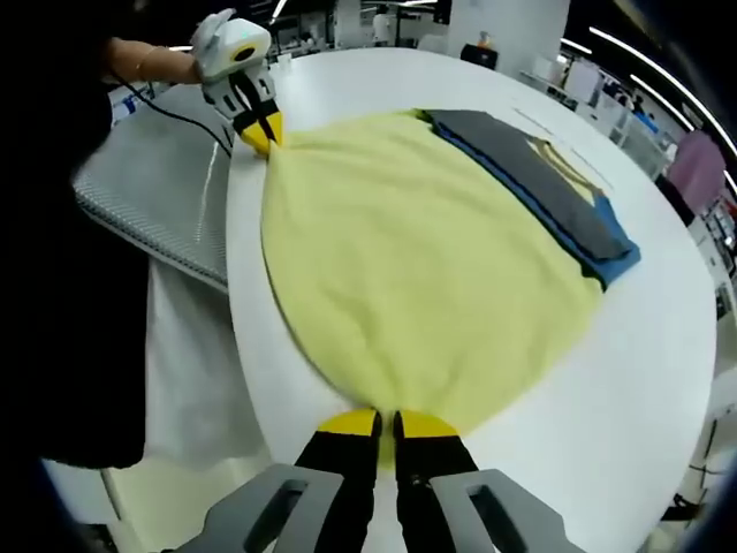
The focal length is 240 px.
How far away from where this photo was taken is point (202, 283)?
0.173 m

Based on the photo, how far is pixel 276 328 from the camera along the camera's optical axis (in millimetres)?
143

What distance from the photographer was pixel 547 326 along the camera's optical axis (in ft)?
0.471

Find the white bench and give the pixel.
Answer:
(645,335)

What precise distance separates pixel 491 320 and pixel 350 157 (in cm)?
21.0

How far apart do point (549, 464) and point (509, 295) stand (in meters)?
0.123

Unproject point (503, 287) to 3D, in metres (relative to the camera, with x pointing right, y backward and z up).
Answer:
(0.085, -0.157, 0.006)

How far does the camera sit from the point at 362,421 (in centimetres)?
10.0

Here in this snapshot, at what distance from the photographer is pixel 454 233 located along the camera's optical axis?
17.9 centimetres

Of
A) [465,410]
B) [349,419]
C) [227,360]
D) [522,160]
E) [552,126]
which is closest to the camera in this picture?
[349,419]

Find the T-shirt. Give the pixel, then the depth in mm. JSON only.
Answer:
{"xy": [415, 260], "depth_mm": 167}

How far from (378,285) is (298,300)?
2.07 inches

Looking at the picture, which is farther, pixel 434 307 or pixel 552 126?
pixel 552 126

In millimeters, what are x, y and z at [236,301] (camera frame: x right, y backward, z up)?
(-103, -152, -3)

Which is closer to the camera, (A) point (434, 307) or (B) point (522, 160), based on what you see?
(A) point (434, 307)

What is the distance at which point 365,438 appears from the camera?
0.281 ft

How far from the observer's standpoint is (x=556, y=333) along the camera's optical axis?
0.141 metres

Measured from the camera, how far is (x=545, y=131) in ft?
1.083

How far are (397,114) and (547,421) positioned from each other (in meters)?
0.392
